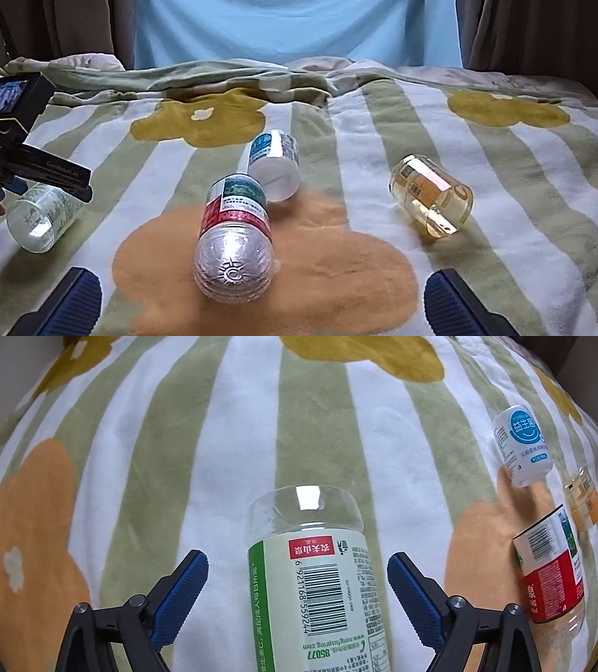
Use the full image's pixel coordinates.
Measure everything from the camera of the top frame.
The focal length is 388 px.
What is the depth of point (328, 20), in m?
1.154
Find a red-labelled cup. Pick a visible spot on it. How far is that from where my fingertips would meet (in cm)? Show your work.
Where the fingertips would meet: at (264, 270), depth ≈ 12.9 cm
Red-labelled cup: at (234, 243), depth ≈ 29.0 cm
Forward = object depth − fingertip depth = 29.0 − 12.9 = 16.1 cm
Right of the fingertips ≈ -2.2 cm
Down from the fingertips ≈ 2.4 cm
Straight-line distance = √(forward² + right² + down²) = √(16.1² + (-2.2)² + 2.4²) = 16.4 cm
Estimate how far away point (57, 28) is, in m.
1.011
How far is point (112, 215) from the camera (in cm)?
42.6
